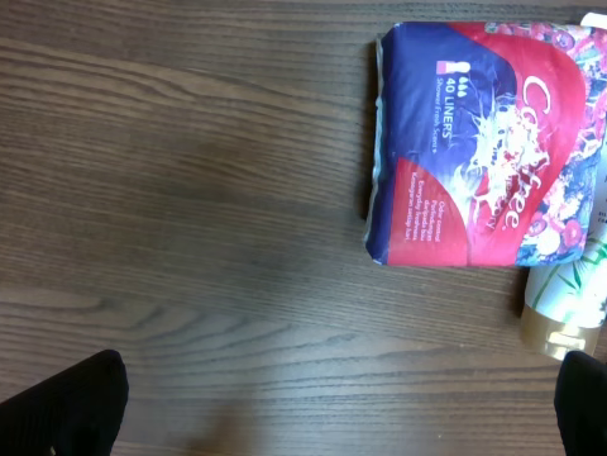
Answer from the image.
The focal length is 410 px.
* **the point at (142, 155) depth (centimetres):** 28
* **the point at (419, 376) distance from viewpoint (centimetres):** 31
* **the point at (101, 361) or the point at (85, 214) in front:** point at (101, 361)
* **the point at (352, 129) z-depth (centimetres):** 27
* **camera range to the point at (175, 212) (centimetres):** 29
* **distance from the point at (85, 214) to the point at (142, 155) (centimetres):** 6
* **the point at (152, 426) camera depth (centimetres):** 33
